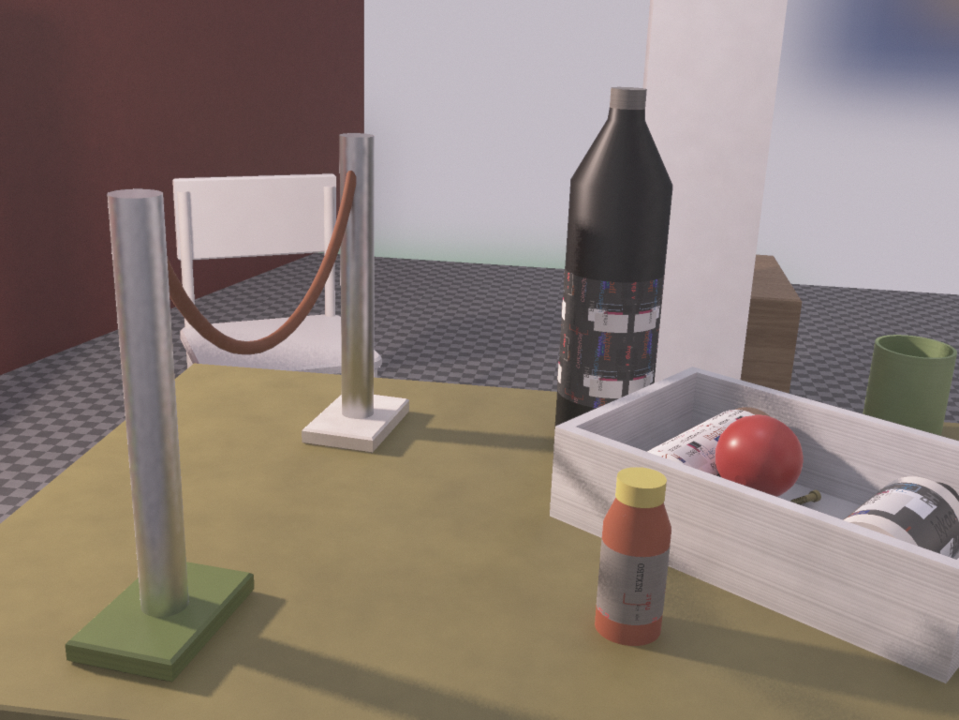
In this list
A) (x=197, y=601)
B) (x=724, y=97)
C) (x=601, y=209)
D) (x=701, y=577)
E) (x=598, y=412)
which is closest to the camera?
(x=197, y=601)

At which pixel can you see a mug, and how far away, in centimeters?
[910, 382], 93.0 centimeters

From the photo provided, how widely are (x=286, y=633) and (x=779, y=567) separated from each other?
0.32m

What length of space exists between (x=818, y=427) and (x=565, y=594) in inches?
11.11

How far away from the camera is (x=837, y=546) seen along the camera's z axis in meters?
0.65

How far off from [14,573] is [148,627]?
0.14m

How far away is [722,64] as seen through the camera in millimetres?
2071

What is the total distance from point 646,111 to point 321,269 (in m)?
1.44

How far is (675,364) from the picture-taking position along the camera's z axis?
2281 millimetres

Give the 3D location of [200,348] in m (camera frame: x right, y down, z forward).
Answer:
(-0.694, -0.029, 2.582)

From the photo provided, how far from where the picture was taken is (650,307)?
89.6 cm

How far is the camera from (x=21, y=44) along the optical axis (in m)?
3.52

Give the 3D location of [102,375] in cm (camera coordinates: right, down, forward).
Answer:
(-134.0, 5.5, 368.6)

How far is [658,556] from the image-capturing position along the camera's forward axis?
24.70 inches

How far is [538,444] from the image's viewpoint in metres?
0.94

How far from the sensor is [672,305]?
2.24m

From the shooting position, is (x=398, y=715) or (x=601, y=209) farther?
(x=601, y=209)

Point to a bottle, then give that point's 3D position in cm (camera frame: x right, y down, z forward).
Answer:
(613, 262), at (11.3, -8.2, 87.3)

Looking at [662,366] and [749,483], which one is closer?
[749,483]
